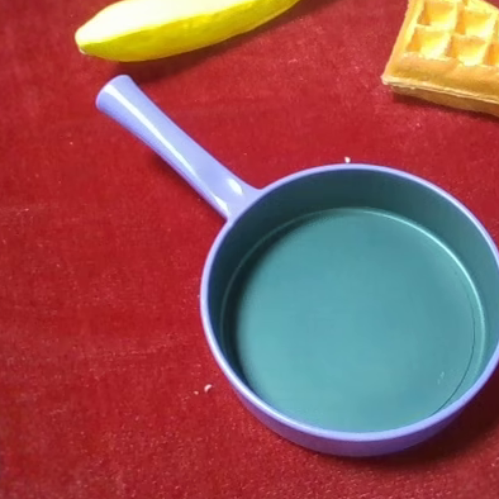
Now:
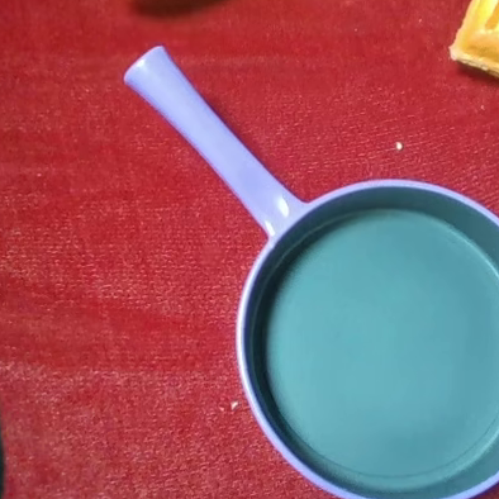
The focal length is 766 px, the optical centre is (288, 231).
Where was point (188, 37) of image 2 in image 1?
[158, 96]
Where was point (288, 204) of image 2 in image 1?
[243, 191]
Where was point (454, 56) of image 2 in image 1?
[385, 82]
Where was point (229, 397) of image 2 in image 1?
[203, 381]
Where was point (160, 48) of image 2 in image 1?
[126, 77]
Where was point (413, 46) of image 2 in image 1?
[352, 85]
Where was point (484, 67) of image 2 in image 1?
[412, 87]
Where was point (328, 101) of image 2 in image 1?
[282, 133]
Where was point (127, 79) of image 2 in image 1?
[98, 103]
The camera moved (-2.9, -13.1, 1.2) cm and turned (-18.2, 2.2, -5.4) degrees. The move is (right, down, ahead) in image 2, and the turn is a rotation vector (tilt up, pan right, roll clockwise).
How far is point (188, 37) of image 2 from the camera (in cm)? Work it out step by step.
Same point in image 1: (158, 96)
Lens distortion: small
Corrected for the turn = (158, 96) rotated by (18.2, -2.2, 5.4) degrees = (137, -197)
Shift in y = -197 - 37 = -234 px
Pixels from centre = -197 - 231 = -428 px
Depth = (focal length * move down - pixels from centre * move ahead) / shift = (766 * (-13.1) - (-428) * 1.2) / (-234) = (-10034.6 - (-513.6)) / (-234) = -9521 / (-234) = 40.7 cm
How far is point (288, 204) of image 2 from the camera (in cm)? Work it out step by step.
Same point in image 1: (243, 191)
Lens distortion: small
Corrected for the turn = (243, 191) rotated by (18.2, -2.2, 5.4) degrees = (225, -72)
Shift in y = -72 - 204 = -276 px
Pixels from centre = -72 - 231 = -303 px
Depth = (focal length * move down - pixels from centre * move ahead) / shift = (766 * (-13.1) - (-303) * 1.2) / (-276) = (-10034.6 - (-363.6)) / (-276) = -9671 / (-276) = 35.0 cm
